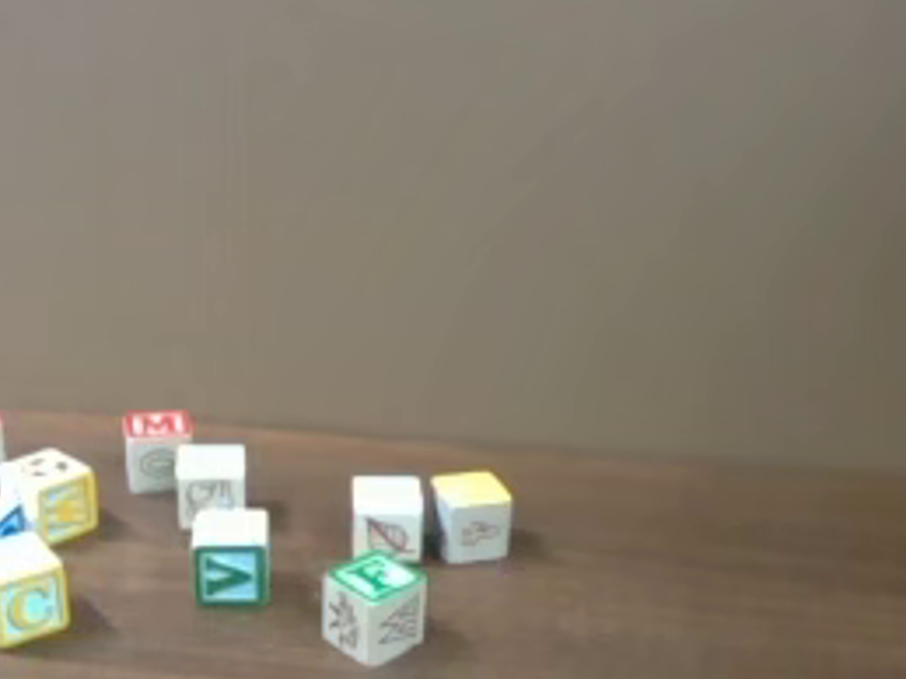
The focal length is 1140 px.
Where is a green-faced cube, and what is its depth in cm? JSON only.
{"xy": [376, 586], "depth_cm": 43.4}
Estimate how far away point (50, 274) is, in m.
0.607
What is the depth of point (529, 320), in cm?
61.4
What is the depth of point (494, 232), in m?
0.593
